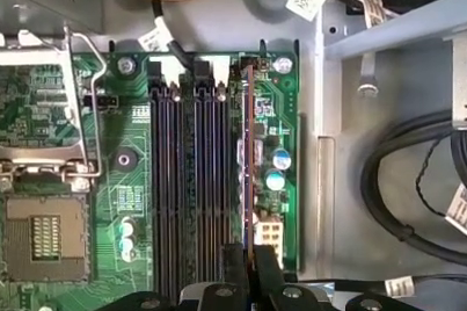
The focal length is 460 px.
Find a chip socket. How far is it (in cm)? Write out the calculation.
Pixel: (46, 230)
Edge pixels: (4, 239), (87, 239)
Size in the image = 87 − 4 = 83 px
Real size ≈ 4.0 cm
Depth = focal length × real size ÷ size in the image = 460 × 4.0 ÷ 83 = 22.2 cm
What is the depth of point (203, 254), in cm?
21.0
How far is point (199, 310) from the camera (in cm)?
10.3
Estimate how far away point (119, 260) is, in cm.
21.6
